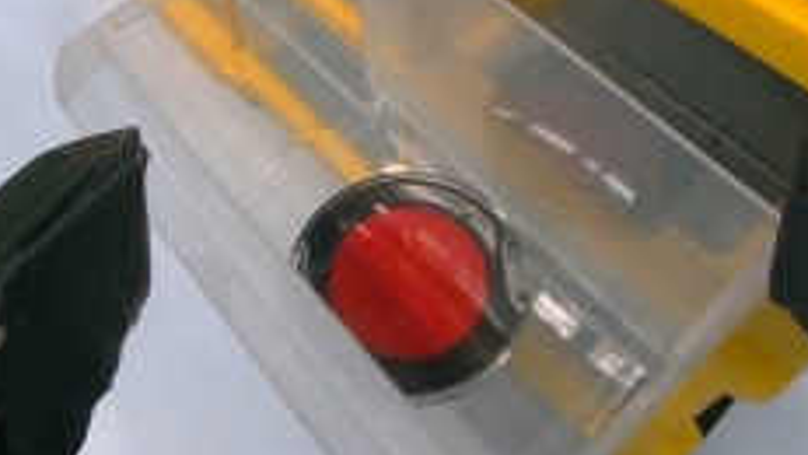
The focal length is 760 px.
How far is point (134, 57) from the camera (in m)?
0.152
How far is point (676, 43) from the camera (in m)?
0.159
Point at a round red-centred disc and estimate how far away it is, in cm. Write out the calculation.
Location: (407, 278)
Edges: (330, 283), (487, 283)
Size in the image = 487 − 330 = 157 px
Actual size ≈ 3.9 cm
Depth = focal length × actual size ÷ size in the image = 760 × 3.9 ÷ 157 = 18.9 cm
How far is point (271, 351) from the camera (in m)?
0.120
